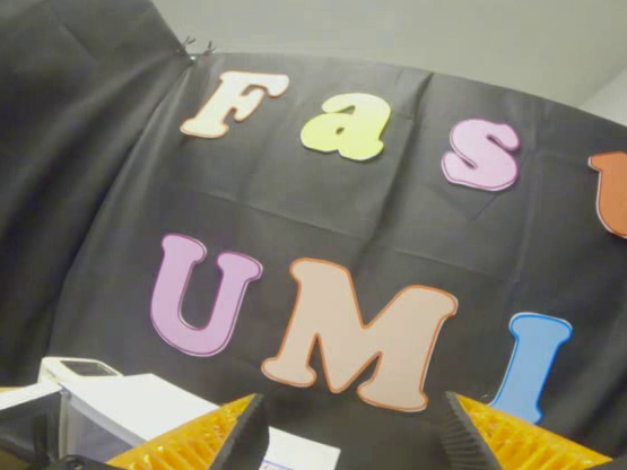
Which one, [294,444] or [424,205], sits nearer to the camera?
[294,444]

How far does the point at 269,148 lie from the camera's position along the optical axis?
3.115 ft

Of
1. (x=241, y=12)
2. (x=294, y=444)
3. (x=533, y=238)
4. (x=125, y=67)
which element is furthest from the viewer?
(x=241, y=12)

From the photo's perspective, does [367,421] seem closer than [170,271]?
Yes

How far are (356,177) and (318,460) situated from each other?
70.8 centimetres

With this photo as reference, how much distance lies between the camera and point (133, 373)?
2.659ft

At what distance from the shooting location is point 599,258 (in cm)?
67.1

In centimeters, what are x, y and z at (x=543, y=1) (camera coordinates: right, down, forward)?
(102.3, -127.9, 110.5)

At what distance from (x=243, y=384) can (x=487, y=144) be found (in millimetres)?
903

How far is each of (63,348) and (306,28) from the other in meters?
2.03

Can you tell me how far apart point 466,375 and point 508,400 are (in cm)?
13.1

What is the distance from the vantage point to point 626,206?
0.67m

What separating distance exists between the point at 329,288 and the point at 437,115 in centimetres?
59.7

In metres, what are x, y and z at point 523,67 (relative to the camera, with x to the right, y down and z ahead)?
(1.139, -1.095, 1.588)

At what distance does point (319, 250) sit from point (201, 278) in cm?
30.0

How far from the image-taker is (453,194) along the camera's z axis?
82.2cm

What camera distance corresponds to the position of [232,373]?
77.8cm

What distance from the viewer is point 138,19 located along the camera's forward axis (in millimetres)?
912

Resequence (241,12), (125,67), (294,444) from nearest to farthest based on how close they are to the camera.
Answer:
1. (294,444)
2. (125,67)
3. (241,12)

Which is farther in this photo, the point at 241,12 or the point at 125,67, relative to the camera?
the point at 241,12

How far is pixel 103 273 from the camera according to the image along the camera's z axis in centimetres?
89.9

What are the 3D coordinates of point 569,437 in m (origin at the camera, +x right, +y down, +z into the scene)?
(0.600, 0.561, 0.580)

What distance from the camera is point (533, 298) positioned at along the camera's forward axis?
27.46 inches
